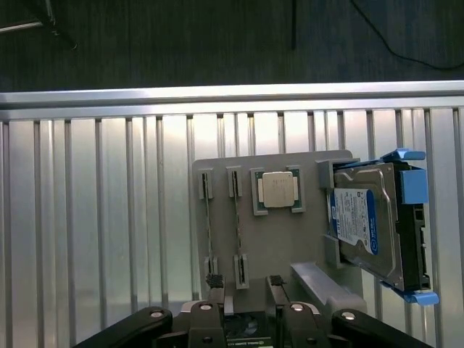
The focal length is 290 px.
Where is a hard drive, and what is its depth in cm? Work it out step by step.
Position in the image: (378, 228)
Opposite edges: (372, 163), (382, 280)
Size in the image = sqrt((382 - 372)^2 + (280 - 163)^2) = 117 px
Physical size: about 10.1 cm
Distance = focal length * physical size / size in the image = 290 * 10.1 / 117 = 25.0 cm
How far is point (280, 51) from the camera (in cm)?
127.2
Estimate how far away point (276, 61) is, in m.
1.27
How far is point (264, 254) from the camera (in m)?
0.36
